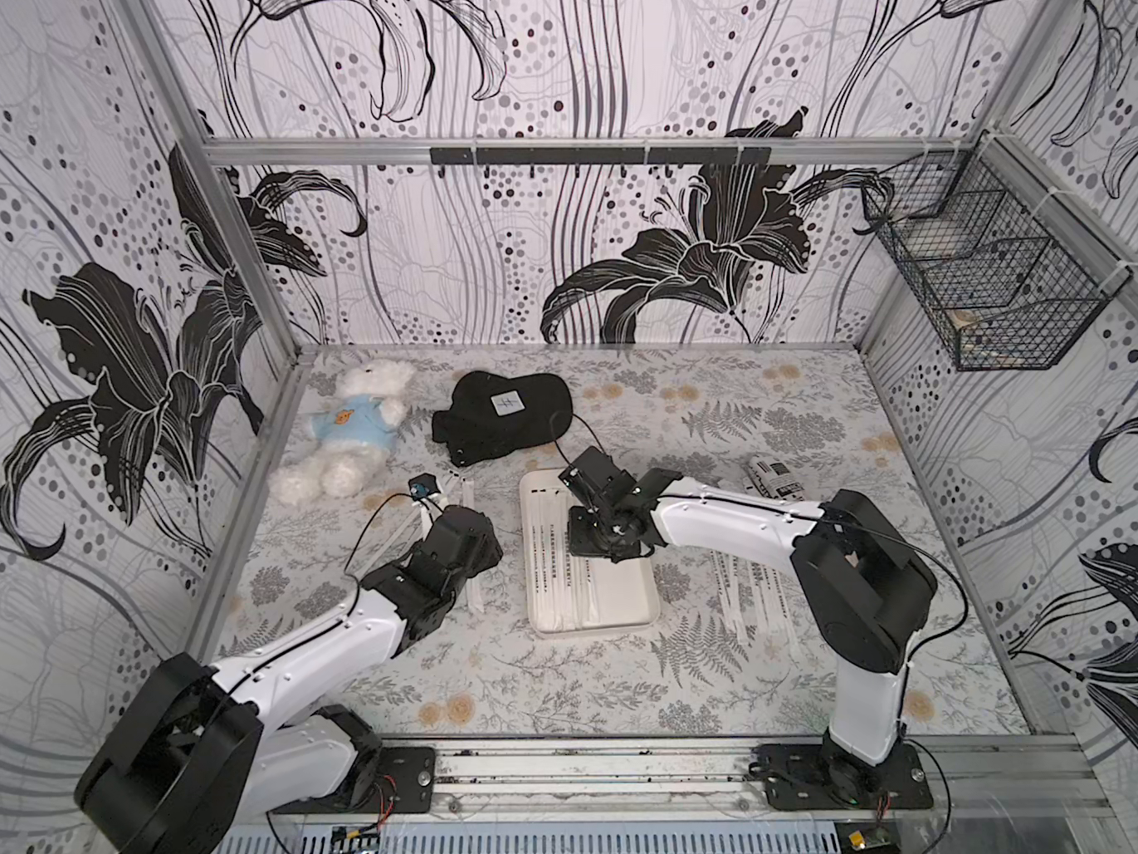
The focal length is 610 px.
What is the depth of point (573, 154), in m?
0.926
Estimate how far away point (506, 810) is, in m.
0.741
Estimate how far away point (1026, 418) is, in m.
0.874
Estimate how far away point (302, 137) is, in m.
0.936
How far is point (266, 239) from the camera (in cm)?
107.6
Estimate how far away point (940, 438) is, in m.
1.058
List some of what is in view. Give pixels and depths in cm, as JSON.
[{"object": "white teddy bear blue shirt", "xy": [350, 449], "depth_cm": 100.2}, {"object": "black cap", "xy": [488, 415], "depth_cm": 108.7}, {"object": "black wire basket", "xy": [986, 255], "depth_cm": 90.6}]
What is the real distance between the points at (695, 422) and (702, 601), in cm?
34.0
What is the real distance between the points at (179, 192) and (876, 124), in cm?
106.4
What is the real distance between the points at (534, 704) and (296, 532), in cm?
46.7
